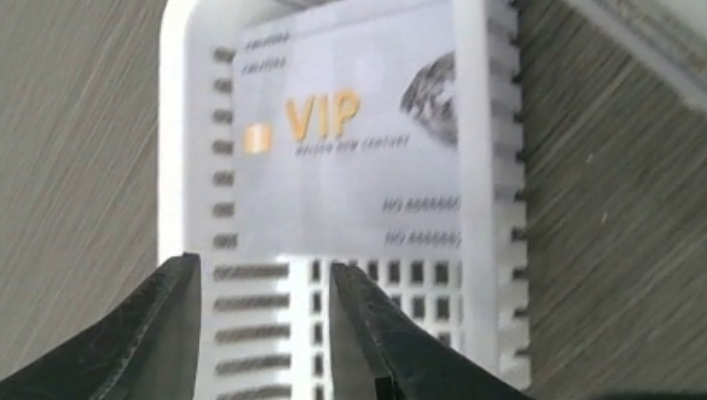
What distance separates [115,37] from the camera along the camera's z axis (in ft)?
1.001

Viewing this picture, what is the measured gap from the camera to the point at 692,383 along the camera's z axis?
17.3 centimetres

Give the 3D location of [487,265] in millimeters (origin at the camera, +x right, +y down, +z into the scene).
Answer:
(27, 13, 158)

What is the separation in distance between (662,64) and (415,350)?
4.64 inches

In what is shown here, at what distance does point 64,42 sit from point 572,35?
23.3 cm

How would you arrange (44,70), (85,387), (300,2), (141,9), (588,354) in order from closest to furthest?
(85,387) < (588,354) < (300,2) < (141,9) < (44,70)

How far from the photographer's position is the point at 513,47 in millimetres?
189

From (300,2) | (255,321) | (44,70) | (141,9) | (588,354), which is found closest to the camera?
(588,354)

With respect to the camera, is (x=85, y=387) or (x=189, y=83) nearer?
(x=85, y=387)

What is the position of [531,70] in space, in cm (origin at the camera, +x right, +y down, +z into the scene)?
(4.4, -3.3, 19.5)

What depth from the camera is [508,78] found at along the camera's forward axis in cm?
18.1

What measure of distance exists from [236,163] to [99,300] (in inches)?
4.67

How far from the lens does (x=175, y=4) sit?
0.220m

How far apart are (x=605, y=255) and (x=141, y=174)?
18.1 cm

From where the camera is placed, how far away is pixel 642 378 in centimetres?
17.9

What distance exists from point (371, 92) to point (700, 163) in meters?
0.079

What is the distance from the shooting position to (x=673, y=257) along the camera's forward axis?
0.574 feet

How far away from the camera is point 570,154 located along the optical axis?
0.189 m

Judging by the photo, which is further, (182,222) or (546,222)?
(182,222)

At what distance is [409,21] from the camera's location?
0.192 meters

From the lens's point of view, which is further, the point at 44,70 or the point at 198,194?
the point at 44,70

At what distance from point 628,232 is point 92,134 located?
222 mm

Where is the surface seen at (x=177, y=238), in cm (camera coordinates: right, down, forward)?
(-5.2, 1.1, 21.5)
